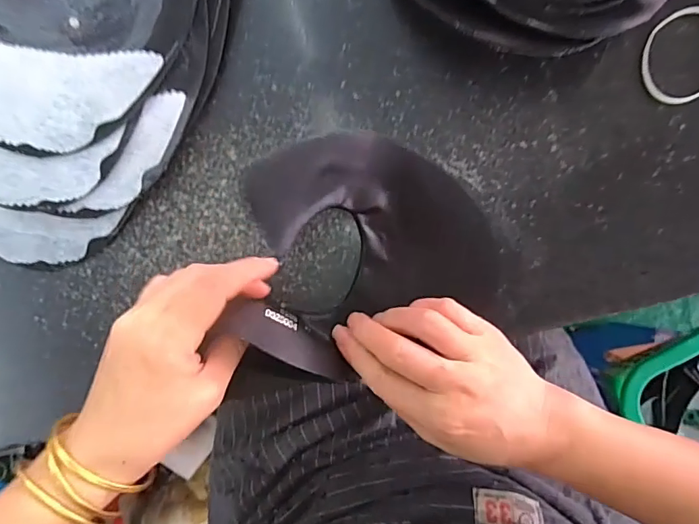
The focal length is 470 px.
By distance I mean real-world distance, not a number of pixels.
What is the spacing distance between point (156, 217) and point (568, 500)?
36.9cm

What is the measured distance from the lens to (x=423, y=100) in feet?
0.969

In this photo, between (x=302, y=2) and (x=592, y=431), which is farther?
(x=302, y=2)

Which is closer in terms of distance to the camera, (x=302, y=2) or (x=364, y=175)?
(x=364, y=175)

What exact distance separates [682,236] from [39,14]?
40.1 centimetres

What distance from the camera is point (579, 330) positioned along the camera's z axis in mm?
1114

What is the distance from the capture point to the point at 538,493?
0.362 metres

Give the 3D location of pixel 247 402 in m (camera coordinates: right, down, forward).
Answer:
(-0.091, 0.125, 0.421)

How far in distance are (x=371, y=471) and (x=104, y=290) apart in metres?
0.238

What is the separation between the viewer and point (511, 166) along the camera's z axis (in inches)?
11.53

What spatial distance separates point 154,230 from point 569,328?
100.3 cm

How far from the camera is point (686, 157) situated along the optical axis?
0.939 feet

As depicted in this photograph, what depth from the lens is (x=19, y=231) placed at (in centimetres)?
29.9

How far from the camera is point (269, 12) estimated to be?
0.987 ft

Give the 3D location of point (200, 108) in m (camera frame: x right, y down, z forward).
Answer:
(-0.094, -0.097, 0.298)

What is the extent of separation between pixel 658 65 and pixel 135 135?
0.320 meters

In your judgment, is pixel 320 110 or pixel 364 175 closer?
pixel 364 175

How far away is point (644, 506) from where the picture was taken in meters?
0.264

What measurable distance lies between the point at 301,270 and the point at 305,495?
19.9 cm

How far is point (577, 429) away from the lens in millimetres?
269

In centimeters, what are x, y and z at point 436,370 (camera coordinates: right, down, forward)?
(4.6, 5.7, 24.9)
